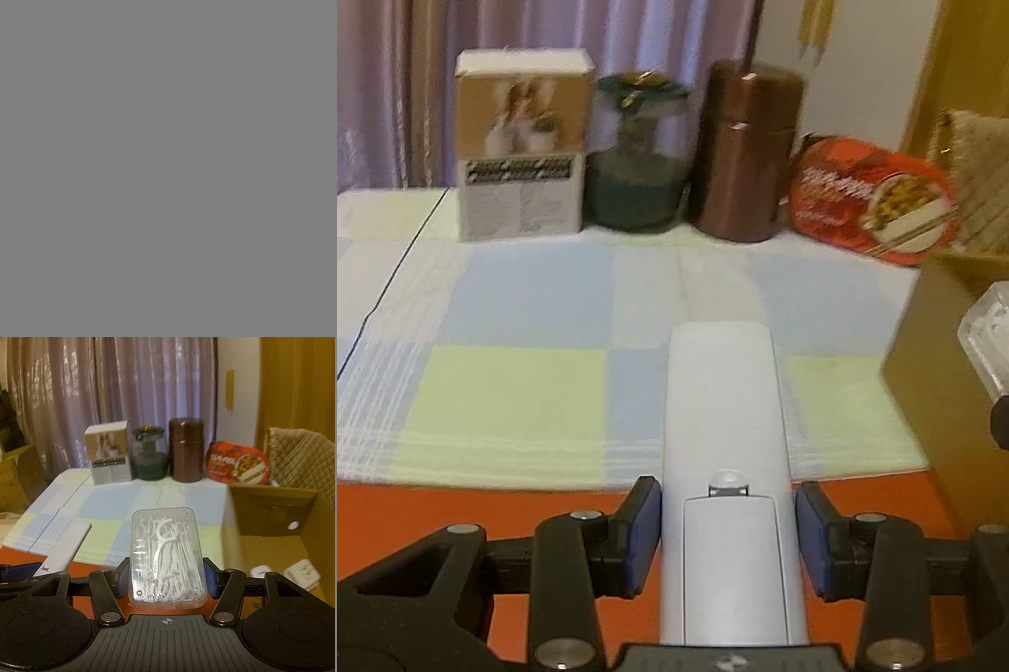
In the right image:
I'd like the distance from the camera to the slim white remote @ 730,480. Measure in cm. Looks like 15.1 centimetres.
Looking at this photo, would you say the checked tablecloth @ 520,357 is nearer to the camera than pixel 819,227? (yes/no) yes
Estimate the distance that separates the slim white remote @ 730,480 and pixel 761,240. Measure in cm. Somewhere around 51.8 centimetres.
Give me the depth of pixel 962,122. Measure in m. Close to 0.630 metres.
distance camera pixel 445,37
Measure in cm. Estimated at 117.5 centimetres.
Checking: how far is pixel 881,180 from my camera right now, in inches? Around 23.9 inches.
